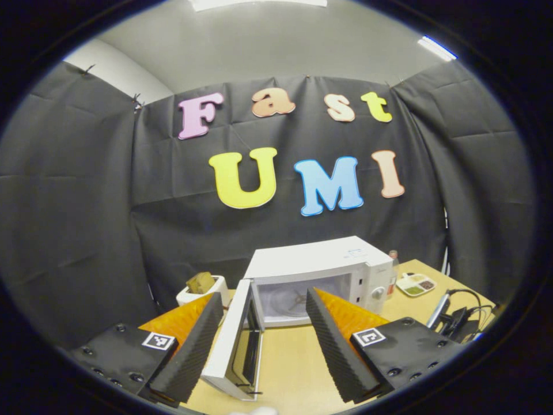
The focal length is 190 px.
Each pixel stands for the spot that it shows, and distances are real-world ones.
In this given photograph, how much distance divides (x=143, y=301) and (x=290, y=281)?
2.807 feet

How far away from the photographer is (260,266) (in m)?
0.564

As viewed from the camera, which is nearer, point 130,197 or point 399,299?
point 399,299

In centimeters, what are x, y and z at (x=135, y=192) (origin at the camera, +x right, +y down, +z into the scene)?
(-77.2, -10.0, 79.3)

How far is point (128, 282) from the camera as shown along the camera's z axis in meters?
0.633

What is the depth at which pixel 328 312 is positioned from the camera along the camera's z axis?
0.328 feet

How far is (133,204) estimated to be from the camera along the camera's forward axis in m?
0.791

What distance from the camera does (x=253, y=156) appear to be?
934 millimetres

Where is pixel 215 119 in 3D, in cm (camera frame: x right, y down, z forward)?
(-35.5, -60.6, 94.4)

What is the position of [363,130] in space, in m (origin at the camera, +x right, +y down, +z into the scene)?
(0.567, -0.552, 0.989)

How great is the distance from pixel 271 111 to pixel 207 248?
3.126 ft

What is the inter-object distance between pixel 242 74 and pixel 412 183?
2.405m

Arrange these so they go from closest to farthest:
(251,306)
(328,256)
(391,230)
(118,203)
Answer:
(251,306), (328,256), (118,203), (391,230)

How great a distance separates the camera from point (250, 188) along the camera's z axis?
3.059 ft

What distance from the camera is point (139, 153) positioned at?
0.821 metres

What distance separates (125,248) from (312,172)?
1086mm

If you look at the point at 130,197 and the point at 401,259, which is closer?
the point at 130,197

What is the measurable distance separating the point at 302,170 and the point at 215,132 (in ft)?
1.804

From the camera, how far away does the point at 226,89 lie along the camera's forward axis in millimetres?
966

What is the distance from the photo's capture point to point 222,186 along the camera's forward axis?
897 mm

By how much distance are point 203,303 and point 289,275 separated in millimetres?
391

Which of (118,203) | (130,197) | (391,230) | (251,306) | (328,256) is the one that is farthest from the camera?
(391,230)

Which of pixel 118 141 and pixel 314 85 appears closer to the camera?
pixel 118 141
